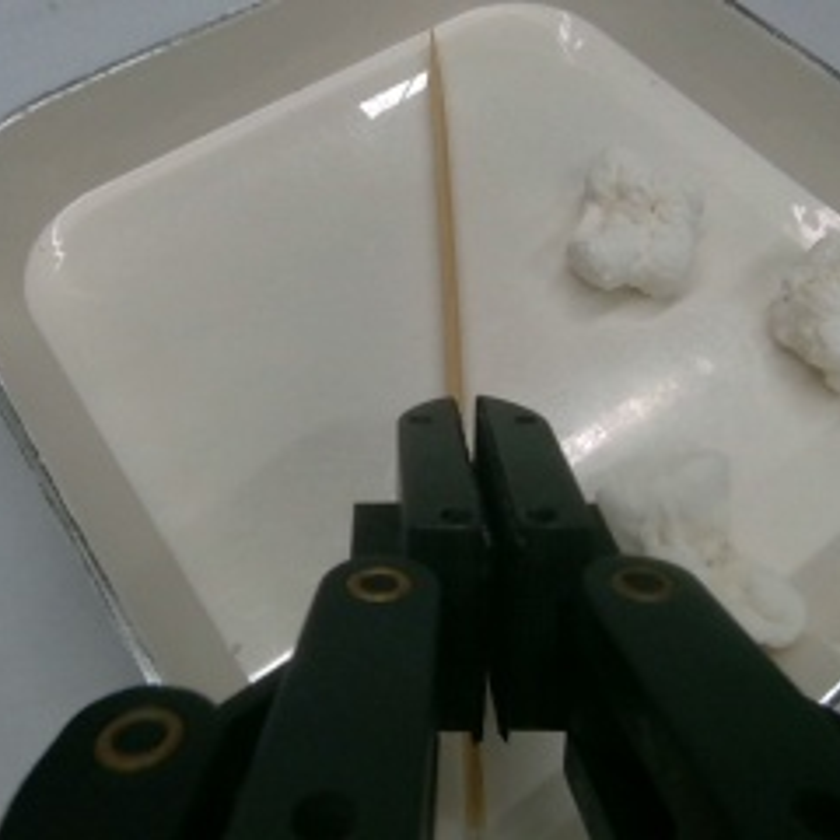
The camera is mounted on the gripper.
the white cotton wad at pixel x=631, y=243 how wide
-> 2.0 centimeters.
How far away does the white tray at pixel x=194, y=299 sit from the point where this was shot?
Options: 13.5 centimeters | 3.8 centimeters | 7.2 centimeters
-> 13.5 centimeters
